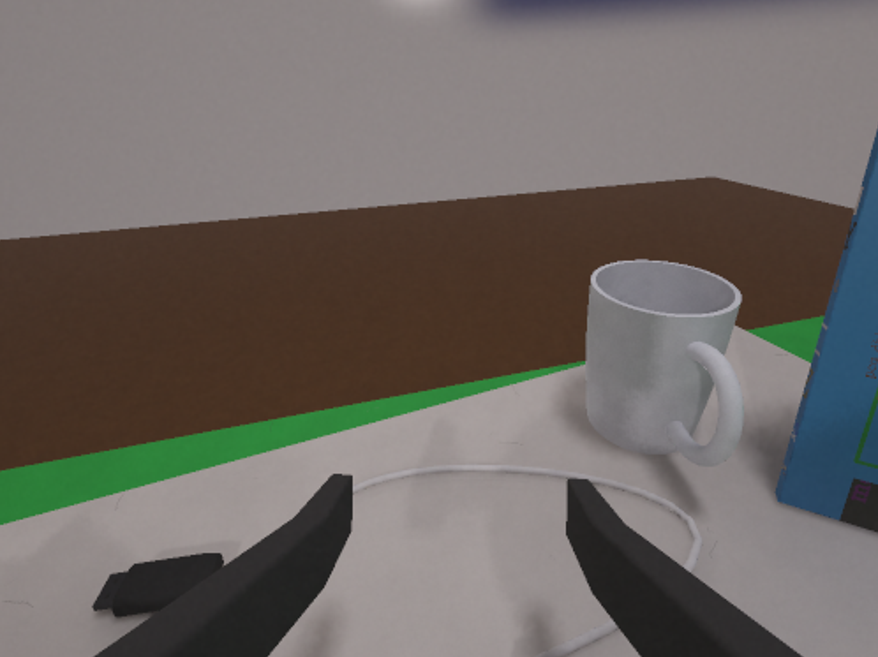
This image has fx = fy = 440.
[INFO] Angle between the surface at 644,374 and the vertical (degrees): 3 deg
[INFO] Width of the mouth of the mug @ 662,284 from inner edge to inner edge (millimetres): 72 mm
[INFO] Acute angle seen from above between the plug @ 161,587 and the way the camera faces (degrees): 85 deg
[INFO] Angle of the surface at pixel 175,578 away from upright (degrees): 89 deg
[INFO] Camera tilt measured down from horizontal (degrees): 30 deg
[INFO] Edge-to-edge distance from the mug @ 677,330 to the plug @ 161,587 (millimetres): 211 mm
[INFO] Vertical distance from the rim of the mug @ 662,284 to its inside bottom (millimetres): 92 mm
